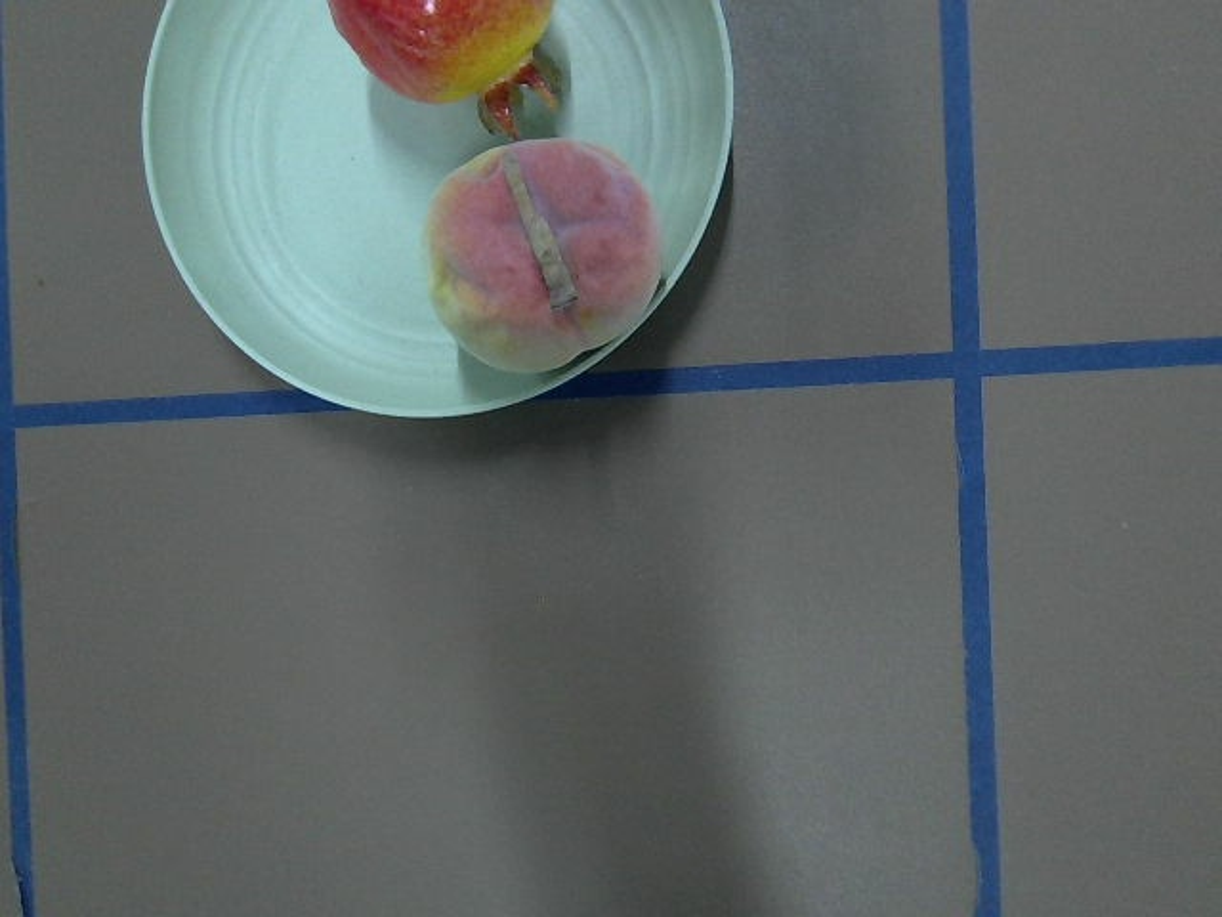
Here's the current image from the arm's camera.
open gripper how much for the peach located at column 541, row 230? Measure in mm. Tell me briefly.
Around 74 mm across.

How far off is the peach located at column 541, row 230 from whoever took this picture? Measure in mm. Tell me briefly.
278 mm, roughly.

